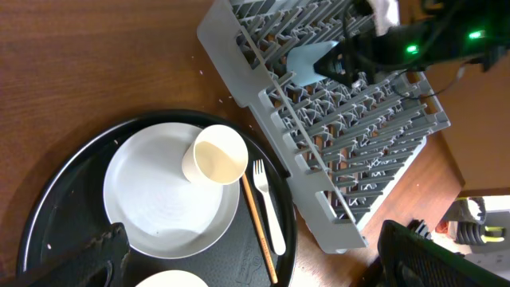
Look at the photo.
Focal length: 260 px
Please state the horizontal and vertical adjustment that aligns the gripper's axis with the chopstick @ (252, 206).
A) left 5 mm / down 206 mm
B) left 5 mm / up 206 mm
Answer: A
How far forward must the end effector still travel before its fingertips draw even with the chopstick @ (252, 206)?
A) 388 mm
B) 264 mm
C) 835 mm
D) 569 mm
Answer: B
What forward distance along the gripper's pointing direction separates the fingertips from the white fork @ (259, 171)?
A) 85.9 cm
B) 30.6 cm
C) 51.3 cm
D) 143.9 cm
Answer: B
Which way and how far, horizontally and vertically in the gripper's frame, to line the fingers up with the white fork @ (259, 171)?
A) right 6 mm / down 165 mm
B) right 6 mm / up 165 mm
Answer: A
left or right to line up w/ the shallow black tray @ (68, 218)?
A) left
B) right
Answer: A
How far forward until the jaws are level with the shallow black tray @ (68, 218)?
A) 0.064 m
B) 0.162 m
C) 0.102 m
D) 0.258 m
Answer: B
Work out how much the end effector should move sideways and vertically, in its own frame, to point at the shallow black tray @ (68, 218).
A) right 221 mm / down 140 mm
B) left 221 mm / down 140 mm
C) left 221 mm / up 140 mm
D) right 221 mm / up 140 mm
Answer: B
